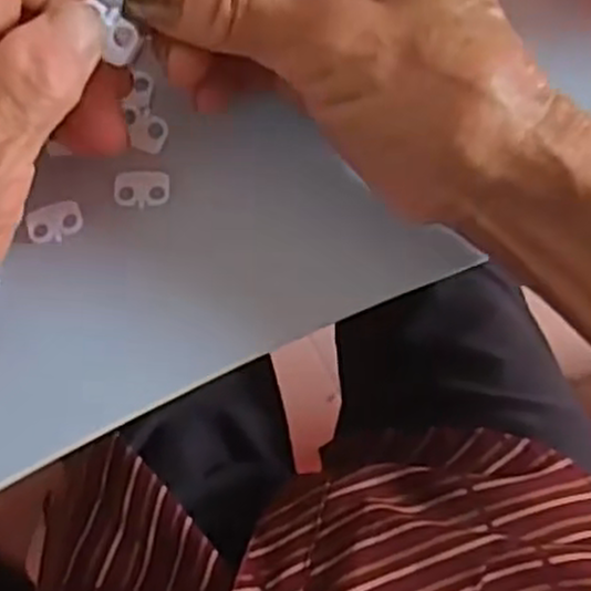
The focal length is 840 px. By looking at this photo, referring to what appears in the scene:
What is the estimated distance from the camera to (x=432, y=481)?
443 mm

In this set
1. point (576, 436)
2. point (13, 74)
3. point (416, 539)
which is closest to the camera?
point (13, 74)

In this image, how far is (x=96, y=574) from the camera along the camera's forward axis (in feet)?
1.356

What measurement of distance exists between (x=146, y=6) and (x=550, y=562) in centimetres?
31.6

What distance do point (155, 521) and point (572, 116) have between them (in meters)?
0.299

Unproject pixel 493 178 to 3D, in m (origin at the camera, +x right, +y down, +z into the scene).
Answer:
(0.049, -0.029, 0.220)

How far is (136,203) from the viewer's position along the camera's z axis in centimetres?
27.2

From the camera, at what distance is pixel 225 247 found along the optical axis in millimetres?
290

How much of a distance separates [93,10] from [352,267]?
0.118 m

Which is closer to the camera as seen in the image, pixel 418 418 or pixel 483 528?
pixel 483 528

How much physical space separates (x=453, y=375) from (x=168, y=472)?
0.556ft

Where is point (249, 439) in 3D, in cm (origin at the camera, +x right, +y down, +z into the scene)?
(-2.7, 8.6, 49.4)

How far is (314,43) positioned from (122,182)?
0.302ft

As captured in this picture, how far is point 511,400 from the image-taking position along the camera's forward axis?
0.473 m

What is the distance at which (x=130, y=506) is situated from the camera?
0.437m

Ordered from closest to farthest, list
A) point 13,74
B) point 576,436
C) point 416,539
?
point 13,74, point 416,539, point 576,436

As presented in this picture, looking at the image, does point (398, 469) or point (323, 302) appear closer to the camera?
point (323, 302)

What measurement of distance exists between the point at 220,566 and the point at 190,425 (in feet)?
0.325

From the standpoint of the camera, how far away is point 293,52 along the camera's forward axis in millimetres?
212

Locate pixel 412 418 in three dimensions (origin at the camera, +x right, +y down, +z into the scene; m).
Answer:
(0.067, 0.072, 0.494)

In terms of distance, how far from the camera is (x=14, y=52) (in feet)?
0.656

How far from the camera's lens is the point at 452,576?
16.01 inches

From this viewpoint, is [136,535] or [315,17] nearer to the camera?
[315,17]
